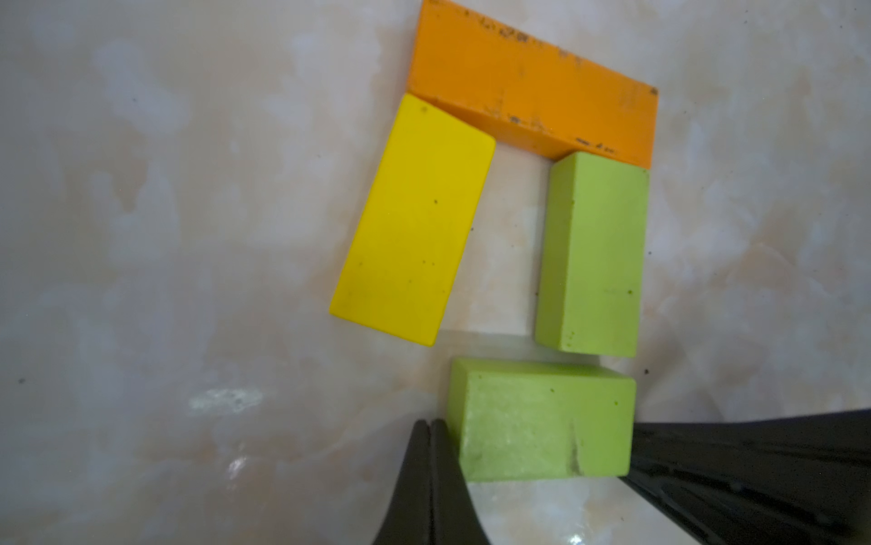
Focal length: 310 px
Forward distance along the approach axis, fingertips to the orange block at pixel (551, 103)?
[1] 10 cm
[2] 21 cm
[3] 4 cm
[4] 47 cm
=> [3]
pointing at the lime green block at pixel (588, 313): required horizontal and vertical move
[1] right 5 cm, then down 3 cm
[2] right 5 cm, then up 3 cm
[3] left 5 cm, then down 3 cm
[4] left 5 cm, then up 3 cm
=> [2]
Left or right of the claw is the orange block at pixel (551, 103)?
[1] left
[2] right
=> [2]
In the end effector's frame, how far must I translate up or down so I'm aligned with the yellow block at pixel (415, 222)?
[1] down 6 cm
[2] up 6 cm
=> [2]
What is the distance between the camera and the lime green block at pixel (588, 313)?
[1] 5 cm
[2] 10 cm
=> [2]
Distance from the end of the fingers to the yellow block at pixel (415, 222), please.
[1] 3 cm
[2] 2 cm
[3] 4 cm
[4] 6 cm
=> [4]
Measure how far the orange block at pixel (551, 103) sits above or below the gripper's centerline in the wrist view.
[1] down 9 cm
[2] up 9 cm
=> [2]
